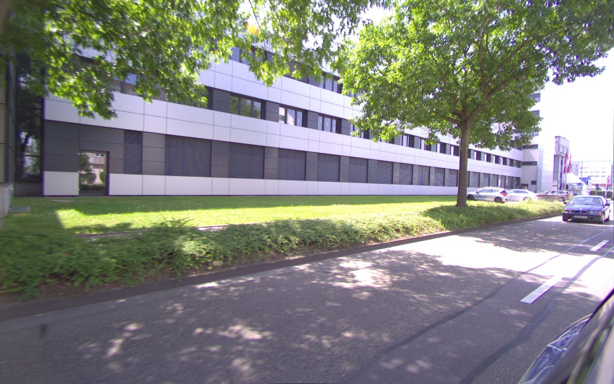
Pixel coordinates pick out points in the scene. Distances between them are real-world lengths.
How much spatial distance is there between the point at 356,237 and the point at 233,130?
1479cm

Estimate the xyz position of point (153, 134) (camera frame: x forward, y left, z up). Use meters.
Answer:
(17.41, 8.21, 2.84)

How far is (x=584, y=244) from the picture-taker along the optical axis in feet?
29.6

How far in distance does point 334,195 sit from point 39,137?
17.9 metres

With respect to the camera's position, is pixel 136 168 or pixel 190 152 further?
pixel 190 152

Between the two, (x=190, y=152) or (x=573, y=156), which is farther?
(x=573, y=156)

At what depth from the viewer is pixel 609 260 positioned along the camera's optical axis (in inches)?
275

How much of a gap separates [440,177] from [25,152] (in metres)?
39.2

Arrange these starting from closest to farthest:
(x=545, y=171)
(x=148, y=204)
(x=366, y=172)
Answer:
(x=148, y=204) → (x=366, y=172) → (x=545, y=171)

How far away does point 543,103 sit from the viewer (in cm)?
6233

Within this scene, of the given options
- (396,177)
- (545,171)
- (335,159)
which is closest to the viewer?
(335,159)

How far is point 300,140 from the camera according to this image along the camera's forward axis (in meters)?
24.1

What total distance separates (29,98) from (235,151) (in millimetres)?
11295

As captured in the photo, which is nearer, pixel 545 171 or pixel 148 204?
pixel 148 204

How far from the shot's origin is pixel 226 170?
2037cm

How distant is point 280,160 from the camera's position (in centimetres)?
2330

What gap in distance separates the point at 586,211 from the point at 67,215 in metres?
22.5

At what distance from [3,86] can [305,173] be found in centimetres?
1813

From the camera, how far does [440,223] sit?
1094 cm

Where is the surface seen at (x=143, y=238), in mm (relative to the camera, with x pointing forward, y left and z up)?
(5224, 2620, -791)

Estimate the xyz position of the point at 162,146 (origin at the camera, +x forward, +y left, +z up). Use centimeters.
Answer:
(1770, 782, 226)

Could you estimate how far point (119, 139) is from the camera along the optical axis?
642 inches

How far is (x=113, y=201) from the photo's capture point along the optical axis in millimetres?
13784
